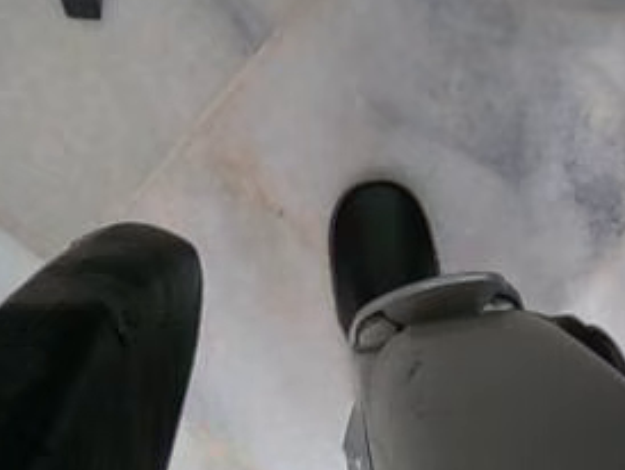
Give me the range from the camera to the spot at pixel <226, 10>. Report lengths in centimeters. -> Somewhere near 58.7 centimeters.
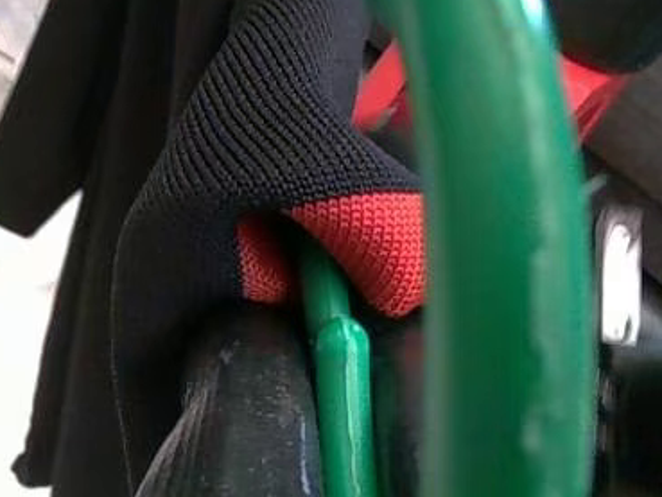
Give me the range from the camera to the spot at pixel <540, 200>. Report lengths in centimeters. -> Somewhere near 4.8 centimeters.
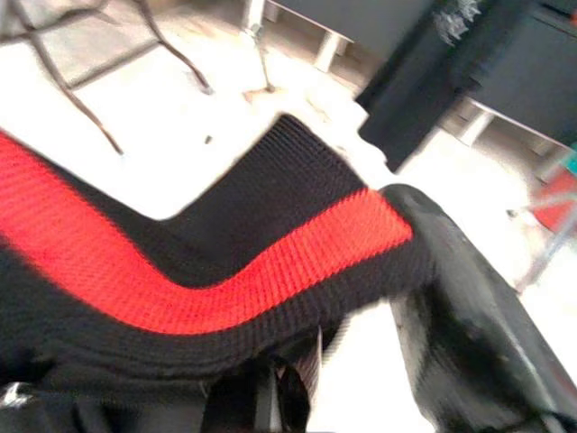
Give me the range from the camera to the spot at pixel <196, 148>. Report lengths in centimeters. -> Somewhere near 102.1 centimeters.
